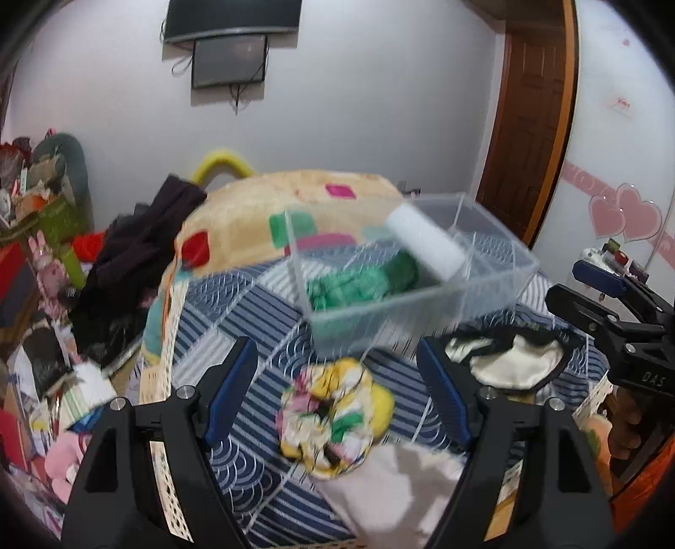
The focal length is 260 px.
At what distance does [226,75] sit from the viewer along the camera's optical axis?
949 millimetres

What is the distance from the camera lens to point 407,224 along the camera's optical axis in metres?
0.218

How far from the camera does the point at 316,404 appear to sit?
17.3 centimetres

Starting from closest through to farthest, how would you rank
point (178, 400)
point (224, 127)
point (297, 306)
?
point (178, 400) < point (297, 306) < point (224, 127)

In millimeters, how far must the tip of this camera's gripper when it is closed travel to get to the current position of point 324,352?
99

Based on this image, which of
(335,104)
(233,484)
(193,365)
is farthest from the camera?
(335,104)

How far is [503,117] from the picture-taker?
156.6 cm

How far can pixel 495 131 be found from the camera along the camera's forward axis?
169.8cm

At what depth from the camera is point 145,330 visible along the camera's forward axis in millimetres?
425

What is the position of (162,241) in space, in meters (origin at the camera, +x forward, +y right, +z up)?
(0.586, -0.477, 0.085)

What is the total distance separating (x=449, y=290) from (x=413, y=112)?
1.794m

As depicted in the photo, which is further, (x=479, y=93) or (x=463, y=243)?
(x=479, y=93)

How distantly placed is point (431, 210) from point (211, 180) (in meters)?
1.388

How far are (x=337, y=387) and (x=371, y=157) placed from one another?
5.657 ft

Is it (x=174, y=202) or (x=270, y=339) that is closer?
(x=270, y=339)

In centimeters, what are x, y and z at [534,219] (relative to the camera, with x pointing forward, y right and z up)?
(107.7, 104.9, 28.6)

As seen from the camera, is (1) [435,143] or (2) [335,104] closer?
(2) [335,104]

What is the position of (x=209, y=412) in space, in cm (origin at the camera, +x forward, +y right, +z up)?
(6.4, -4.0, -4.3)

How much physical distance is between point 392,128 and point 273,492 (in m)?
1.866

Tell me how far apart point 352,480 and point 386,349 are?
13.7 cm

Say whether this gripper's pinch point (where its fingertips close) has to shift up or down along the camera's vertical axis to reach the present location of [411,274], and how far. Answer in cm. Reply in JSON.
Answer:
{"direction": "up", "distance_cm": 3.3}

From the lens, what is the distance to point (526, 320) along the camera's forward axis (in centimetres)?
26.5

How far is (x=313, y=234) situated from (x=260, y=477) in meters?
0.269

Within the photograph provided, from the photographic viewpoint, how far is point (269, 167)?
143.1cm

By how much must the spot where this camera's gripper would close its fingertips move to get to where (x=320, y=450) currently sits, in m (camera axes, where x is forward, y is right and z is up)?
(0.001, -0.010, -0.074)

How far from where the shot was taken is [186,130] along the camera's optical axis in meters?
1.091

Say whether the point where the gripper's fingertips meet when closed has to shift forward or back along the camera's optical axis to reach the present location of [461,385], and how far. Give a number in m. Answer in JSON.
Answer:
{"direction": "back", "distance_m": 0.055}
